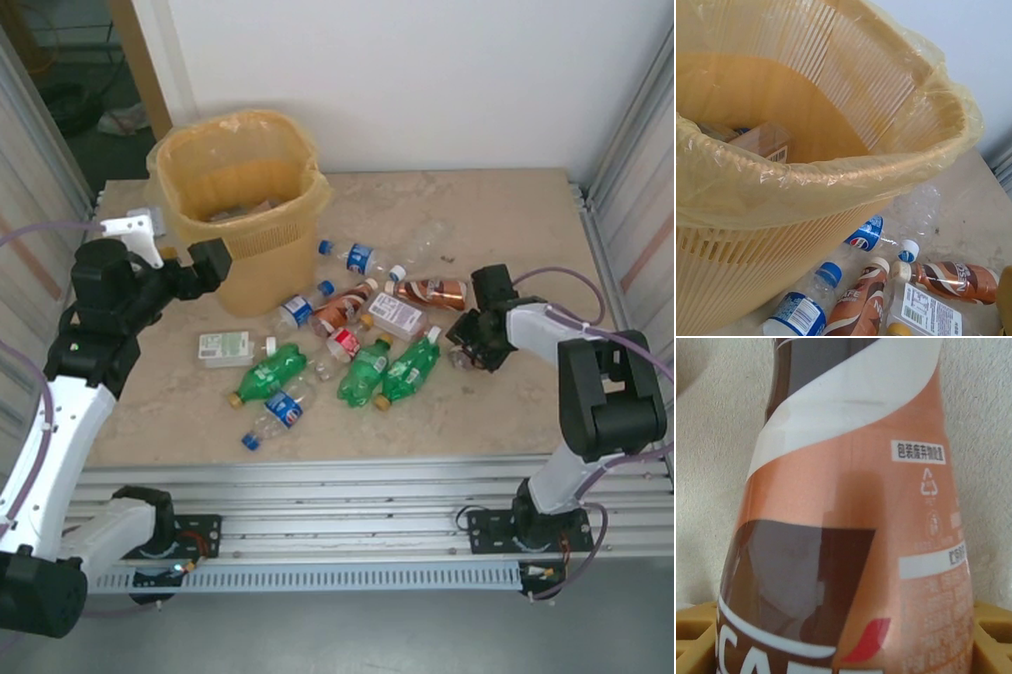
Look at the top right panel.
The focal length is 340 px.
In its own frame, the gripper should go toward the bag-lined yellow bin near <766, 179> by 1in to the left and 0in up.
